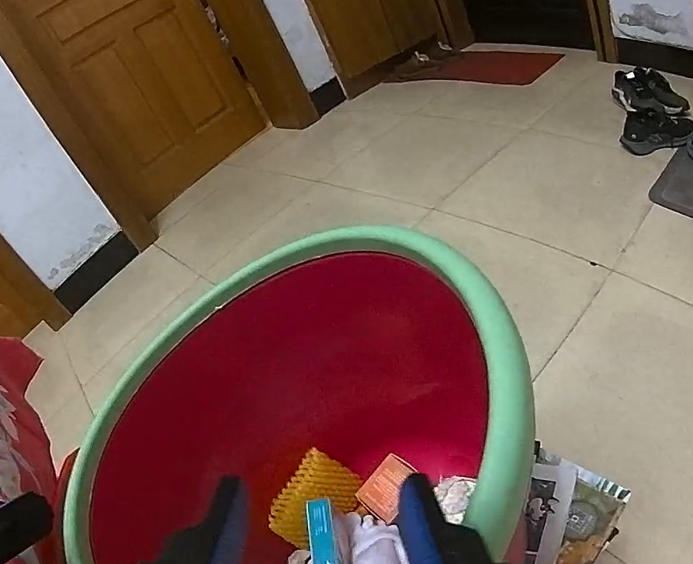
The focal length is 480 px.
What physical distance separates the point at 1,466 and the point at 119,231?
1.588 metres

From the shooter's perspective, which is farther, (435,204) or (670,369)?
(435,204)

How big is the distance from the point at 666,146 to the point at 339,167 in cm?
104.8

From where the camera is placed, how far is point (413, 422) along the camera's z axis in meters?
0.369

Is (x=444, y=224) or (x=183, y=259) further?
(x=183, y=259)

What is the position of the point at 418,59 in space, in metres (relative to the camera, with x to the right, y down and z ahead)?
(0.352, -1.088, 2.116)

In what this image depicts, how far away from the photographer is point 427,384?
324 millimetres

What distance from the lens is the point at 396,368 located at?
32.3cm

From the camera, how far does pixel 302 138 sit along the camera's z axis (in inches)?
76.19

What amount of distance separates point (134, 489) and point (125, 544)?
0.129 ft

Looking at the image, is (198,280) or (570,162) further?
(198,280)

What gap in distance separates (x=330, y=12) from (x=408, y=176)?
105.9 cm

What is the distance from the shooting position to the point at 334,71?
6.724 feet

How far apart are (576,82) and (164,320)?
169.4cm

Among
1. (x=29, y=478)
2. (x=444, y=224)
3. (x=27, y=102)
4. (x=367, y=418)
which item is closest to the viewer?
(x=29, y=478)

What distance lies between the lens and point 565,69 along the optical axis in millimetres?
1715

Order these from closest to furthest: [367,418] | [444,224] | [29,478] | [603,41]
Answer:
1. [29,478]
2. [367,418]
3. [444,224]
4. [603,41]

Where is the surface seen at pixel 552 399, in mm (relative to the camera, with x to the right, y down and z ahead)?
(338, 179, 705)

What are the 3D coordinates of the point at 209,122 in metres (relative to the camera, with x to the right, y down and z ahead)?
(-0.600, -0.741, 2.020)

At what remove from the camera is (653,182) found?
1014mm

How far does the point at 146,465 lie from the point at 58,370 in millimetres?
1363

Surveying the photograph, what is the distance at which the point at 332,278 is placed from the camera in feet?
0.927

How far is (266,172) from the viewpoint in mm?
1802
